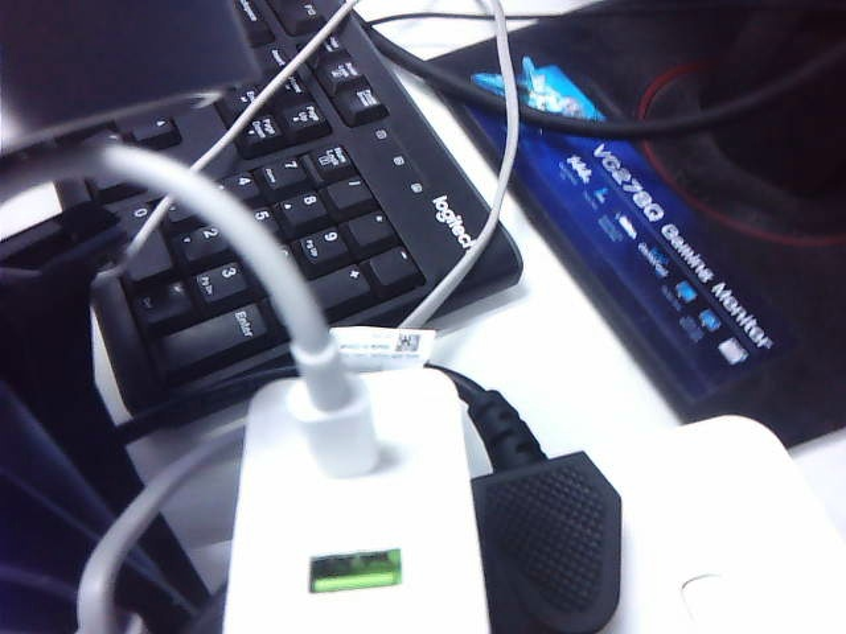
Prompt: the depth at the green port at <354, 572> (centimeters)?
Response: 8.5 centimeters

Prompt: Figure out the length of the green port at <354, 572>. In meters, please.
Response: 0.013 meters

